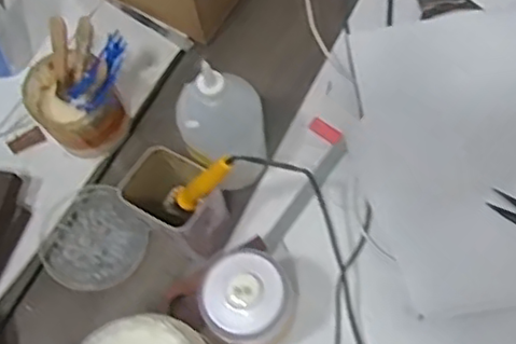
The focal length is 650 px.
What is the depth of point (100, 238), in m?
0.663
